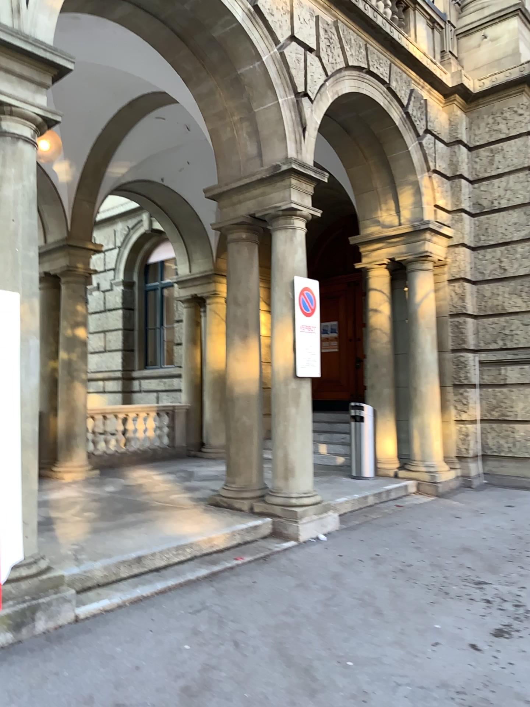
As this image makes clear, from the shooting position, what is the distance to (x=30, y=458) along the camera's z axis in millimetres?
3721

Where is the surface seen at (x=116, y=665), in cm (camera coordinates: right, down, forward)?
(-80, 174, 319)

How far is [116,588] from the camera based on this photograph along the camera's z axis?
4.16 meters

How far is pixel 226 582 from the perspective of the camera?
436 cm

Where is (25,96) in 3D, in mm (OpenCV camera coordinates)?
(-1582, -1649, 3889)

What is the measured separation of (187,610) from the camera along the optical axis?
152 inches

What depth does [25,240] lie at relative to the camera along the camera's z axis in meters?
3.78

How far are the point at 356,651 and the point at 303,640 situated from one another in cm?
32

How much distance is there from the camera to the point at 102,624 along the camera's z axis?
12.0ft

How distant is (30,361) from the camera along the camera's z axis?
3.73 m

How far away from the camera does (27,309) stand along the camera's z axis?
3.73 meters

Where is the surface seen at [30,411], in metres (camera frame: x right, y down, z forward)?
(-1.48, 0.42, 3.73)

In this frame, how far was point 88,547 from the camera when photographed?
4.62m

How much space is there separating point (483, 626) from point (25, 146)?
166 inches
